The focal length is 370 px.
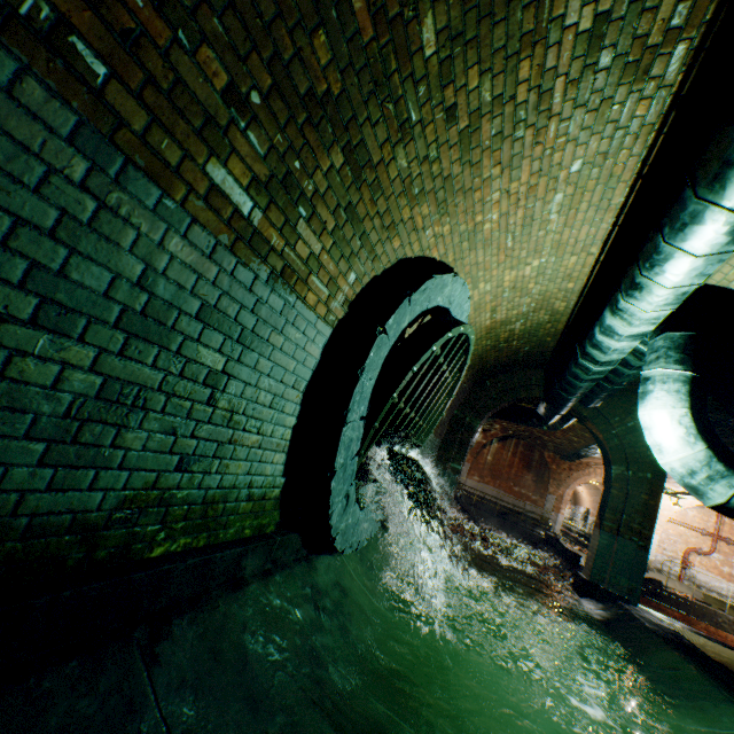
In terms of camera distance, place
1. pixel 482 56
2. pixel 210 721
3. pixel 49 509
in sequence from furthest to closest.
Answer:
pixel 482 56, pixel 210 721, pixel 49 509

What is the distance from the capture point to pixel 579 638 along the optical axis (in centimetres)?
531

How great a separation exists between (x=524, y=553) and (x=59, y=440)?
72.9 ft

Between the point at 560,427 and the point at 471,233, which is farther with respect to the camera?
the point at 560,427

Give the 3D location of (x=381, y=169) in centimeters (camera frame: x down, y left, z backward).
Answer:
(-137, -10, -254)

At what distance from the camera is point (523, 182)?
350 centimetres

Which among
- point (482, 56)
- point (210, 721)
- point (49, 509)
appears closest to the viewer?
point (49, 509)

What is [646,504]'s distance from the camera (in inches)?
313

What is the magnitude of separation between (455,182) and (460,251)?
3.25 ft

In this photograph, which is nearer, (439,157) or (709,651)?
(439,157)

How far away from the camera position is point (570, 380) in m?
6.57

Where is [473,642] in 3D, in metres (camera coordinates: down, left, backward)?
(3.10, -1.19, -4.12)

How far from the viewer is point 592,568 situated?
7.96 m

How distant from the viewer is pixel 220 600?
221cm

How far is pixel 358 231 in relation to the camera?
269 cm

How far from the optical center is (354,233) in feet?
8.75

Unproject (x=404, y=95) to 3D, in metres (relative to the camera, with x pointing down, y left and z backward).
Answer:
(-1.69, -0.23, -2.28)

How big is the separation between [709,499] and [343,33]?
499cm

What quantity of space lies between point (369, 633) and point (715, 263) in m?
4.11

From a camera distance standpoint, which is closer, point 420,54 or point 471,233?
point 420,54

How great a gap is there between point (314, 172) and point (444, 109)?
1149 millimetres

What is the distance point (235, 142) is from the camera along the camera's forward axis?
5.32 ft

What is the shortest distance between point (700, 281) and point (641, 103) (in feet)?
5.04
